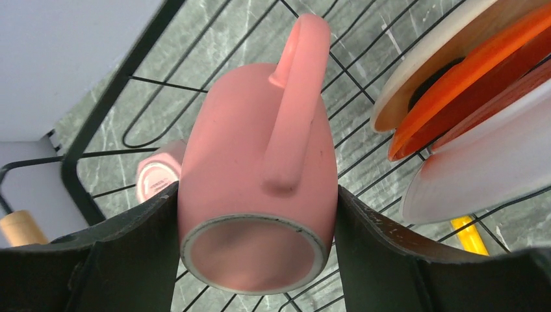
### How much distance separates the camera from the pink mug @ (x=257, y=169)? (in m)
approximately 0.101 m

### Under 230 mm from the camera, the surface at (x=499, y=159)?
yes

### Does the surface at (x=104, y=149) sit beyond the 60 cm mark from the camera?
no

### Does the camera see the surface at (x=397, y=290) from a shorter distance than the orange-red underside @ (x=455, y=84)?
yes

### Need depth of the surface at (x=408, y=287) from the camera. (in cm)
approximately 6.3 cm

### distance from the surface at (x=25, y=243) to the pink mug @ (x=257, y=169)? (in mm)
approximately 208 mm

